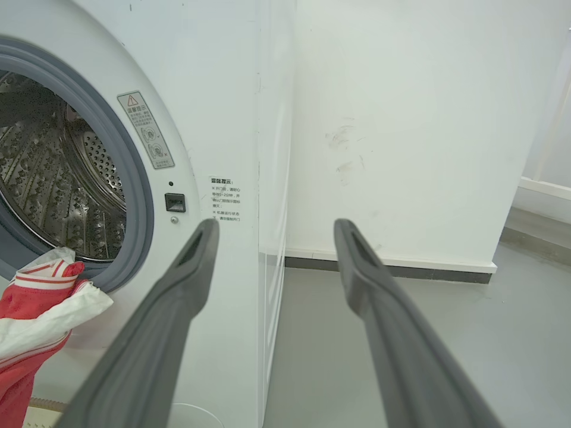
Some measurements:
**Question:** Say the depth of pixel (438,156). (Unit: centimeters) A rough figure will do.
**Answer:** around 86 cm

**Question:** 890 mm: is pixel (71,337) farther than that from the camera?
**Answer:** no

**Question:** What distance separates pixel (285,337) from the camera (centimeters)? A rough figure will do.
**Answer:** around 77 cm

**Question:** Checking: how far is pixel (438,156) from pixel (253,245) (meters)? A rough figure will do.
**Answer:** around 0.74 m

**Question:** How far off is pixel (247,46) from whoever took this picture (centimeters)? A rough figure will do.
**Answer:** around 24 cm

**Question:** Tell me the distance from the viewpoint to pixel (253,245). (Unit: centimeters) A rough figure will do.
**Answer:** around 32 cm

